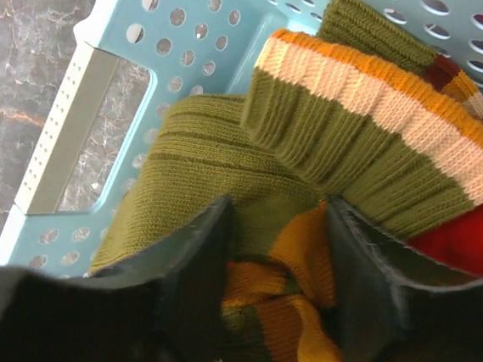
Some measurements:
Q1. Please say if the basket at (120, 7) is on the left or right of the tool.
A: right
B: left
A1. B: left

Q2. Do we move right or left to line up with the socks at (383, 125)?
A: right
B: left
A2. A: right

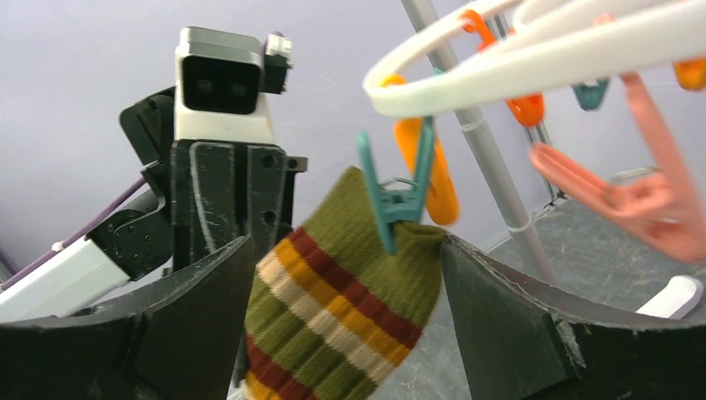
Q3. Please say if the teal plastic clip is on the left or right of the tool.
A: right
B: left
A3. A: right

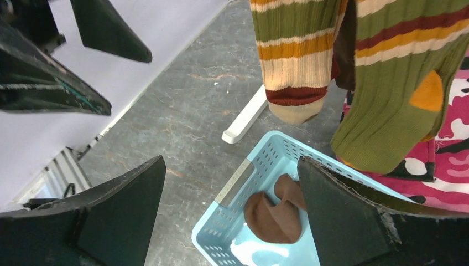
Q4. Please say if the pink camouflage cloth at (442, 163) is on the left or right of the tool.
A: right
B: left
A4. A: right

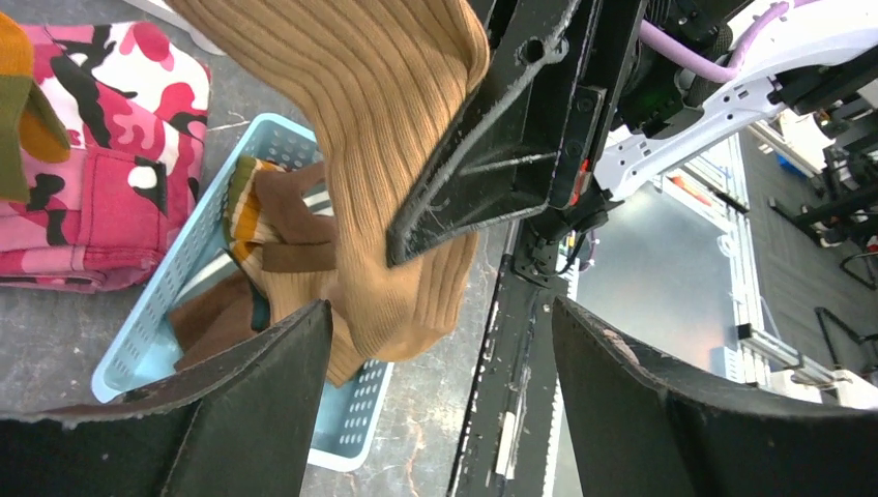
Q5. Please say if the pink camouflage cloth at (94, 176) is on the left or right of the tool.
A: left
B: right
A5. A: left

